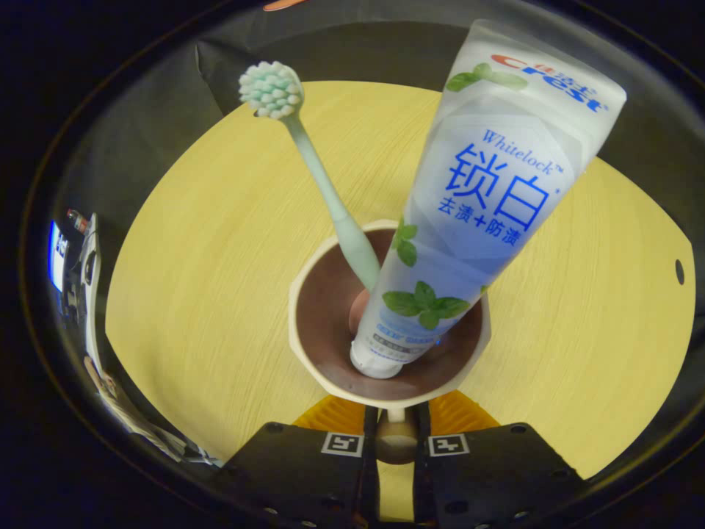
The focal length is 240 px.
Compare the depth of the surface at (264, 337) and the surface at (298, 180). Which is farther?
1) the surface at (298, 180)
2) the surface at (264, 337)
Answer:
1
Compare the depth of the surface at (525, 350) and the surface at (276, 264). Which is farther?
1) the surface at (525, 350)
2) the surface at (276, 264)
Answer:
2
I want to know how far the surface at (548, 321) is from the camera.
1) 23.5 cm
2) 15.5 cm
Answer:
2
So how far away from us is the surface at (584, 233) in this picture?
1) 16.7 cm
2) 10.4 cm
3) 6.5 cm
Answer:
1
The surface at (285, 262) — depth?
1) 22.5 cm
2) 49.1 cm
3) 10.3 cm
4) 107.1 cm
Answer:
1
